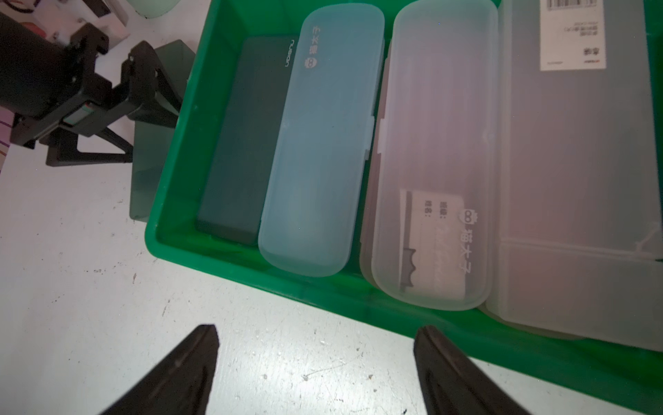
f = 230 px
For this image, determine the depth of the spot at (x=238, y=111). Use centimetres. Approx. 23.1 cm.
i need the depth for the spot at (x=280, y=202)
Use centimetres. Approx. 19.4 cm.
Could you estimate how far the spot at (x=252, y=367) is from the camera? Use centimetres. Approx. 21.3 cm.
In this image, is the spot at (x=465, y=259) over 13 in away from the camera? No.
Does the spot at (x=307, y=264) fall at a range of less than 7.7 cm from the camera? No.
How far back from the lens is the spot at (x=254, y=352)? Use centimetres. Approx. 21.5 cm.
